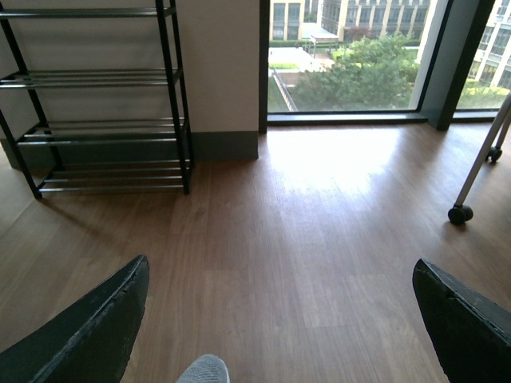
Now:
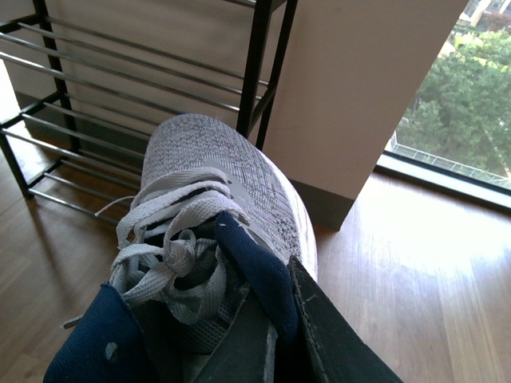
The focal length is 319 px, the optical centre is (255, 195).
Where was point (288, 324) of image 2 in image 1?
on the gripper
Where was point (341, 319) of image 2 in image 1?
on the gripper
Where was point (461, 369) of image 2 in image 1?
hidden
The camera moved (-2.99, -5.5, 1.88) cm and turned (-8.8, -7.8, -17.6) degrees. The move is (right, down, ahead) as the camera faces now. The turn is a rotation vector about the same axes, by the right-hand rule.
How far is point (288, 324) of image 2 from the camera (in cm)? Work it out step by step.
In image 1: it moves with the camera, so can't triangulate
Depth ≈ 7.0 cm
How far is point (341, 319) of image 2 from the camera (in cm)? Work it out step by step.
In image 1: it moves with the camera, so can't triangulate
Depth ≈ 7.0 cm
